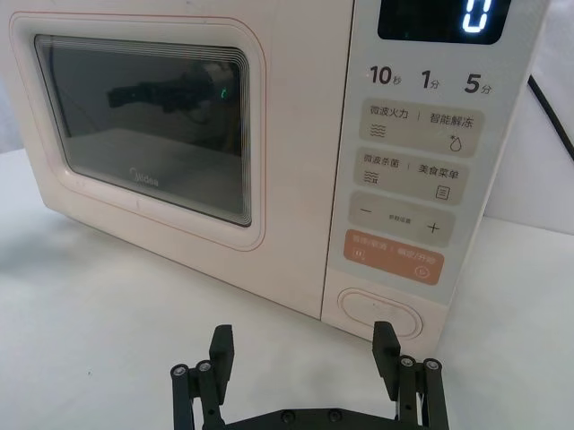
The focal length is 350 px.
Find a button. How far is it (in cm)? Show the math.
Pixel: (368, 308)
Edges: (338, 297), (421, 328)
Size in the image = sqrt((421 - 338)**2 + (328 - 297)**2) = 89 px
True size ~ 5.8 cm
Depth = focal length * true size / size in the image = 350 * 5.8 / 89 = 22.8 cm
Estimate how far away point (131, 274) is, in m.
0.336
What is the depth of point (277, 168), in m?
0.232
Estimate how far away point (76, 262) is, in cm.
35.0
